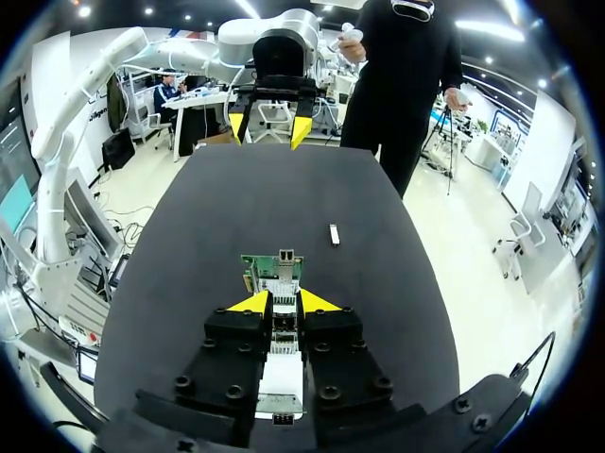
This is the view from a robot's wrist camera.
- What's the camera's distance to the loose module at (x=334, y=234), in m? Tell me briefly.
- In this image, the depth of the loose module at (x=334, y=234) is roughly 0.404 m.
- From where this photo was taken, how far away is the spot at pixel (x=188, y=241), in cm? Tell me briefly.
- The spot at pixel (x=188, y=241) is at a depth of 38.8 cm.
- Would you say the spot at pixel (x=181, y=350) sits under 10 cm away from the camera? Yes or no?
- No.
